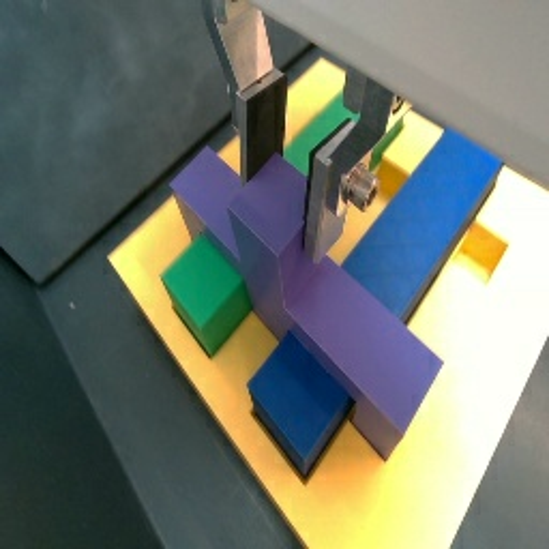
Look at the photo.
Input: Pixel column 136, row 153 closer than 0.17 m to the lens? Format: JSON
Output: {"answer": false}
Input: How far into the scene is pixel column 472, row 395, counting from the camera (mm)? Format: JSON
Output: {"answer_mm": 173}
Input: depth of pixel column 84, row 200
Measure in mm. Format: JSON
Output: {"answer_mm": 302}
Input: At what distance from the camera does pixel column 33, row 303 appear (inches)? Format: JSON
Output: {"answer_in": 11.0}
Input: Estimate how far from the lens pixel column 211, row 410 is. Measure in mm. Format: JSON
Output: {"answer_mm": 194}
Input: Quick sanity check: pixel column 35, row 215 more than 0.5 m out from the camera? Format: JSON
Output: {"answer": false}
